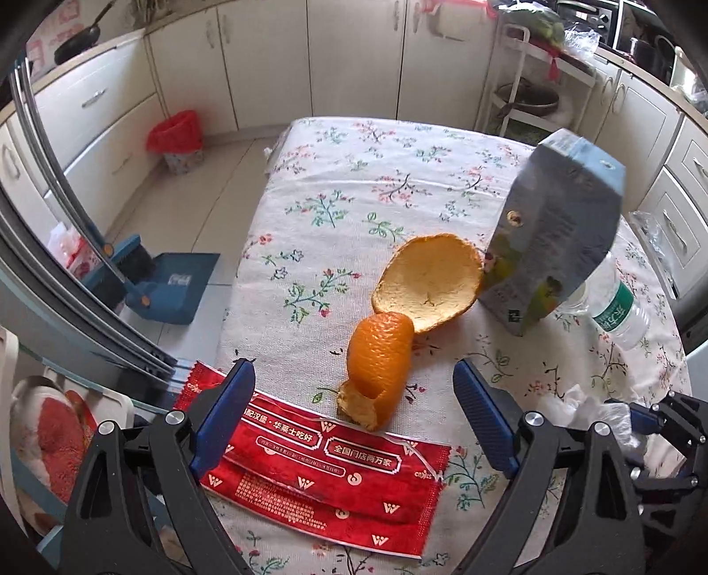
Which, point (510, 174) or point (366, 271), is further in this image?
point (510, 174)

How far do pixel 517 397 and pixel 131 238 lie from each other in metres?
0.744

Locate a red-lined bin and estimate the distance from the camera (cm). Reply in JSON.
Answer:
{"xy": [177, 137], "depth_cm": 82.5}

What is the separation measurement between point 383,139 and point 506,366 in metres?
0.268

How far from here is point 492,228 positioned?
21.3cm

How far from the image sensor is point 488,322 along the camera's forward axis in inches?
6.51

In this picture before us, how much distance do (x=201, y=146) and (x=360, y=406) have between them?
4.275 ft

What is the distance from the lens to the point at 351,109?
3.250 ft

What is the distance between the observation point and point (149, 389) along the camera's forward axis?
1.580 feet

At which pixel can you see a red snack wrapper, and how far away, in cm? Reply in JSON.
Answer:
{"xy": [319, 469], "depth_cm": 11.2}

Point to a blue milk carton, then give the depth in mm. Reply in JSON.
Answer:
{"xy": [553, 239], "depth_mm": 105}

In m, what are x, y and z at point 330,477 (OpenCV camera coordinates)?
(-0.011, 0.093, 0.110)

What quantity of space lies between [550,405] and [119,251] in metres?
0.745

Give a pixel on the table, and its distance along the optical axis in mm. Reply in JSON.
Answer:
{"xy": [354, 177], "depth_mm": 240}

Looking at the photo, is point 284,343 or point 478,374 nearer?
point 478,374

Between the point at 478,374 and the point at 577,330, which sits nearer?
the point at 478,374

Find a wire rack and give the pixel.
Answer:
(540,122)

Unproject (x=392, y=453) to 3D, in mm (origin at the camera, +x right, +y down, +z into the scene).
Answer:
(20, 83, 119)

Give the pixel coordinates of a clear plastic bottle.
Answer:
(620, 310)

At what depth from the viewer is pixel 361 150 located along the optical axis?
0.882 ft

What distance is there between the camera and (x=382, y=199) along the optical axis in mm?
226

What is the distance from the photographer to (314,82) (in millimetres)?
875

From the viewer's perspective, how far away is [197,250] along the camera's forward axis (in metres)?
0.746
